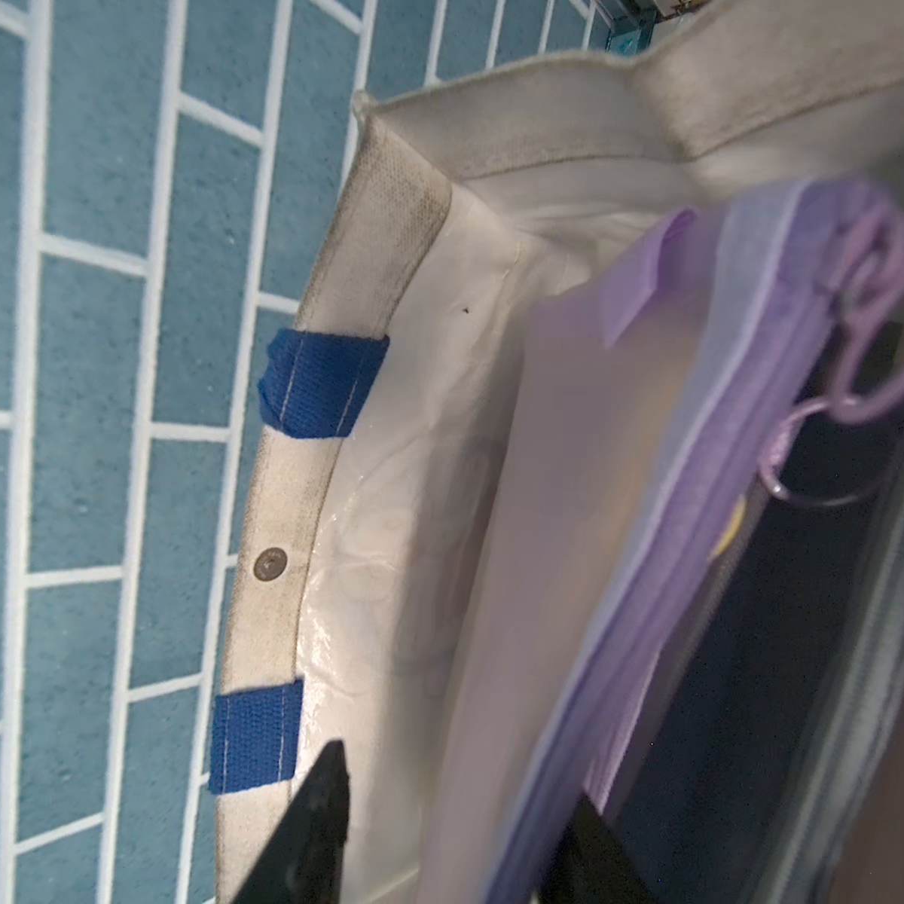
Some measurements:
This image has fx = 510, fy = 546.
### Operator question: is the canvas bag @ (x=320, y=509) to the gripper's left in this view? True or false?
true

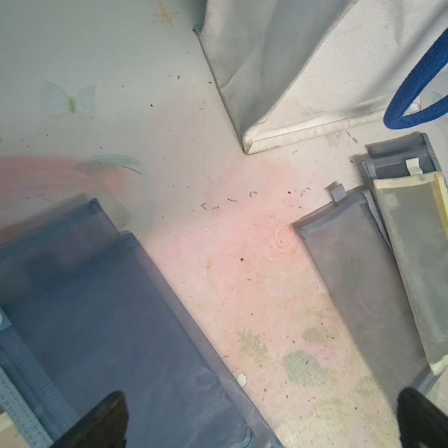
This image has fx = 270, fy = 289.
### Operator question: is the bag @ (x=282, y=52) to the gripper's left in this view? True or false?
false

